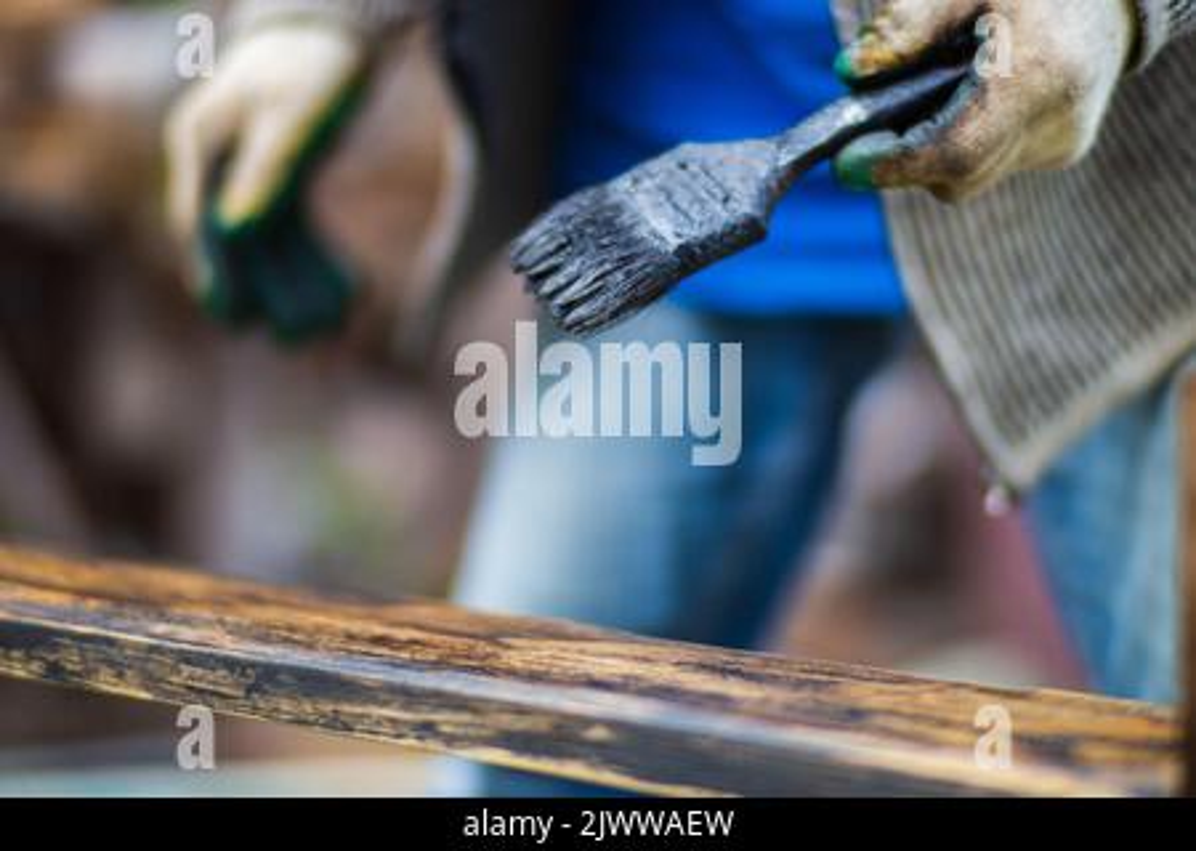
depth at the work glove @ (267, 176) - 1.38 m
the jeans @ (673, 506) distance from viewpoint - 1.40 m
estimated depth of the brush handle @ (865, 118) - 1.06 m
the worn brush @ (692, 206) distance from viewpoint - 1.05 m
